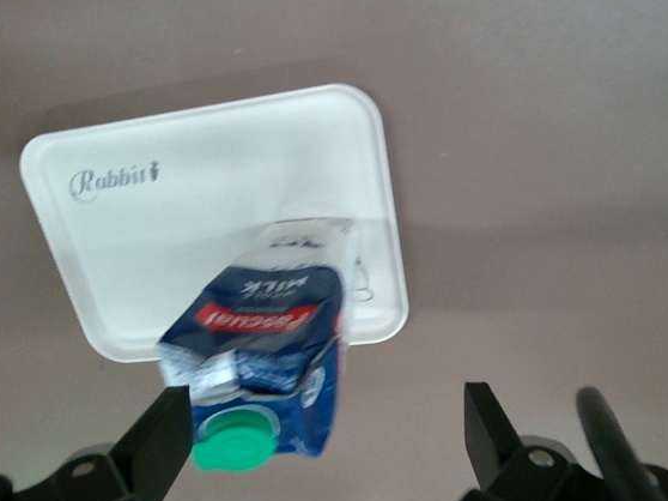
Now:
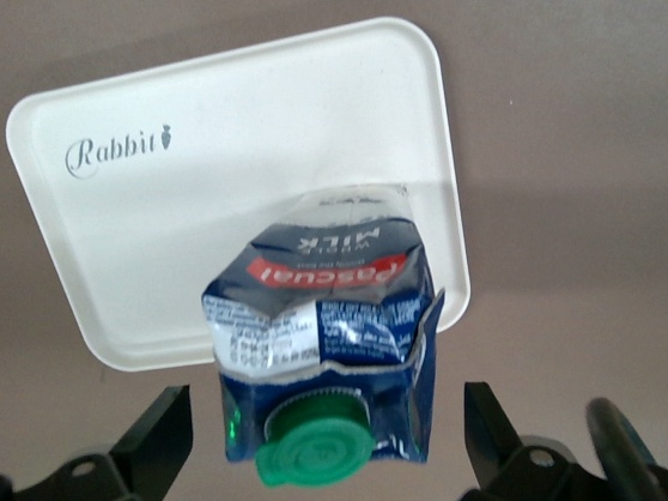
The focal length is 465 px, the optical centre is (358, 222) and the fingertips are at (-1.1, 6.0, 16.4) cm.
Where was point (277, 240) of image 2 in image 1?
[227, 284]
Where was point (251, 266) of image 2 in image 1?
[201, 312]
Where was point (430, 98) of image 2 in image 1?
[373, 152]
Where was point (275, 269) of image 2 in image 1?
[221, 312]
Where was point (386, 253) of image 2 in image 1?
[304, 302]
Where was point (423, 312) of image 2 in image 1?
[313, 356]
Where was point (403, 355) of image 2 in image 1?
[292, 387]
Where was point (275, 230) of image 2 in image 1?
[229, 274]
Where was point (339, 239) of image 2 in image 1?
[275, 284]
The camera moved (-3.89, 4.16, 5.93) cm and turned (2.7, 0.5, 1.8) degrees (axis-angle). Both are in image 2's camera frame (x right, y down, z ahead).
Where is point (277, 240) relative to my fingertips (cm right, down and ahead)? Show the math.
In image 1: (227, 284)
Lens distortion: small
Without the rotation = (227, 284) rotated by (-2.7, -0.5, -1.8) degrees = (224, 311)
Parallax in y = 311 - 240 = 71 px
Pixels from centre = 311 - 222 = 89 px
Depth = (focal length × move down - pixels from centre × move ahead) / parallax = (465 × 4.16 - 89 × 5.93) / 71 = (1934.4 - 527.77) / 71 = 1406.63 / 71 = 19.8 cm
Right of the camera = (x - centre x) × depth / focal length = (277 - 358) × 19.8 / 465 = -3.4 cm
Down from the camera = (y - centre y) × depth / focal length = (240 - 222) × 19.8 / 465 = 0.8 cm
From the fingertips = (right, down, depth) - fingertips = (-3.4, 0.8, 19.8) - (-1.1, 6.0, 16.4) = (-2.3, -5.2, 3.4) cm
If I closed now, would that point be between the fingertips? no
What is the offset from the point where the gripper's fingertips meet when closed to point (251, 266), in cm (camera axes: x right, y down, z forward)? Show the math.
In image 1: (201, 312)
Lens distortion: small
Without the rotation = (201, 312) rotated by (-2.7, -0.5, -1.8) degrees = (198, 340)
Parallax in y = 340 - 266 = 74 px
Pixels from centre = 340 - 222 = 118 px
Depth = (focal length × move down - pixels from centre × move ahead) / parallax = (465 × 4.16 - 118 × 5.93) / 74 = (1934.4 - 699.74) / 74 = 1234.66 / 74 = 16.7 cm
Right of the camera = (x - centre x) × depth / focal length = (251 - 358) × 16.7 / 465 = -3.8 cm
Down from the camera = (y - centre y) × depth / focal length = (266 - 222) × 16.7 / 465 = 1.6 cm
From the fingertips = (right, down, depth) - fingertips = (-3.8, 1.6, 16.7) - (-1.1, 6.0, 16.4) = (-2.7, -4.4, 0.3) cm
If I closed now, would that point be between the fingertips? no
